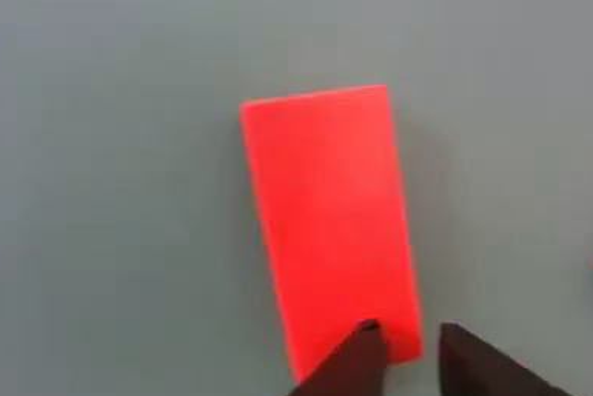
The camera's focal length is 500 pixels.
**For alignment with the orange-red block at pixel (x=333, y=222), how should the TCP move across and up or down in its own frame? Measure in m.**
Left by 0.017 m, up by 0.025 m

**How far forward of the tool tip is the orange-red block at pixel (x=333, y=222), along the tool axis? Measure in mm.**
~8 mm

